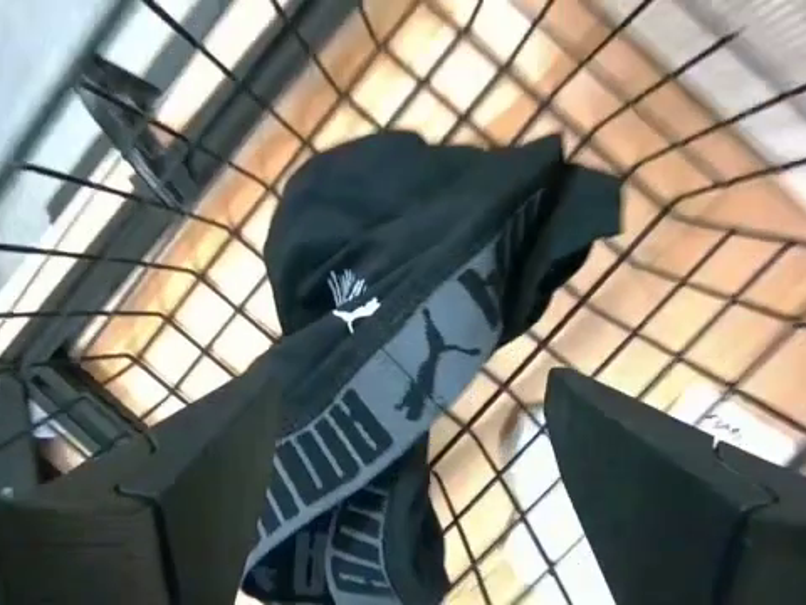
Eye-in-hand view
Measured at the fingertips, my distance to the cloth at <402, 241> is 12.4 centimetres.
